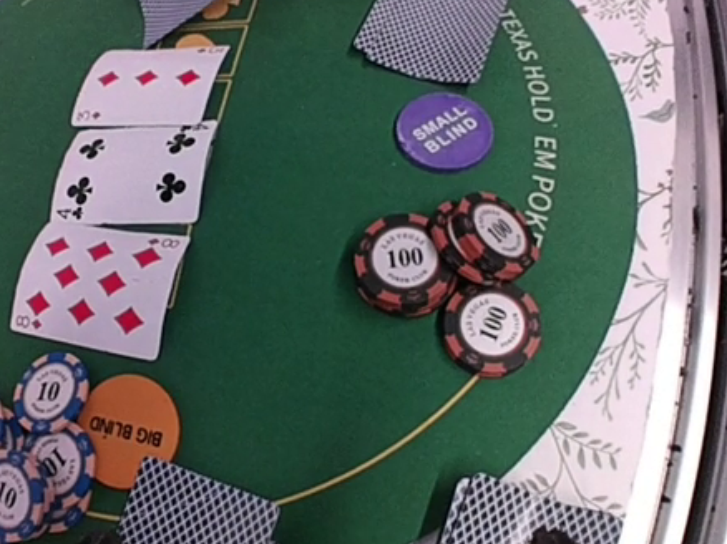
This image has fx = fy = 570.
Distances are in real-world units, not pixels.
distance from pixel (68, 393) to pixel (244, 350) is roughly 0.080 m
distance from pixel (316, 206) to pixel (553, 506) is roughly 0.161 m
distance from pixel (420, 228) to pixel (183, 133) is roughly 0.134 m
